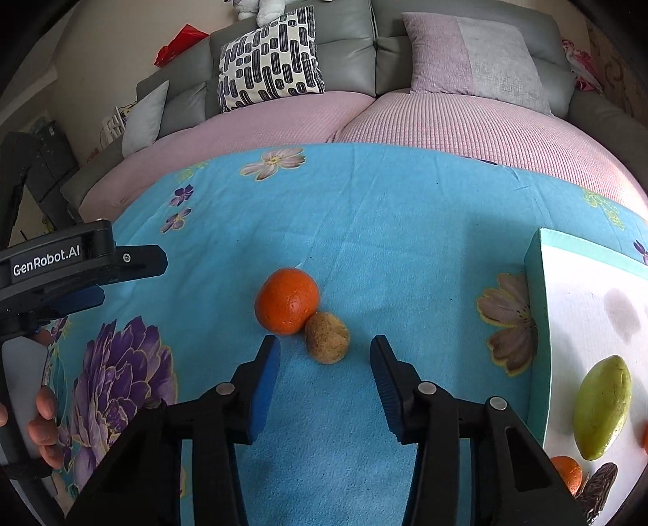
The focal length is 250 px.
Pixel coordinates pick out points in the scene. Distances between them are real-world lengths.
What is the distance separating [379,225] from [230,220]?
0.142 meters

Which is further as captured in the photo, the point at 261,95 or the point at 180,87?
the point at 180,87

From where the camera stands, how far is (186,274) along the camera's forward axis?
193mm

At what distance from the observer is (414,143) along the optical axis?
0.989ft

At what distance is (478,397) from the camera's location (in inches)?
3.79

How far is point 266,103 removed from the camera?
61.5 cm

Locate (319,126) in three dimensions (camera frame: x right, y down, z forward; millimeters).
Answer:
(-7, -302, 429)

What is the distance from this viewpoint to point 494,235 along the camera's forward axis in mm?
156

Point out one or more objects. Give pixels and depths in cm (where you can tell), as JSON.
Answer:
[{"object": "green fruit", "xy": [602, 408]}, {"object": "small brown fruit", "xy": [327, 337], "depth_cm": 11.8}, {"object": "blue flowered cloth", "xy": [385, 243], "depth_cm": 17.2}, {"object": "dark date", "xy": [600, 488]}]

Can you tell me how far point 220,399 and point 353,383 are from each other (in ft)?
0.230

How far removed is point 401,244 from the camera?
168 millimetres

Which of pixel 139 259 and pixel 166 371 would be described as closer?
pixel 139 259

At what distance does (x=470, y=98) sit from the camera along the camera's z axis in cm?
38.9

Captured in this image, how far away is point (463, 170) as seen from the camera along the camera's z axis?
8.25 inches

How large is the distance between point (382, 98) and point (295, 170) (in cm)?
48.4

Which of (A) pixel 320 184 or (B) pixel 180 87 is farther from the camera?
(B) pixel 180 87

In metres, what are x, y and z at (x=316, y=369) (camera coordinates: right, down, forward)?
(-0.004, 0.048, 0.125)

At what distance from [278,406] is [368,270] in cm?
10.0
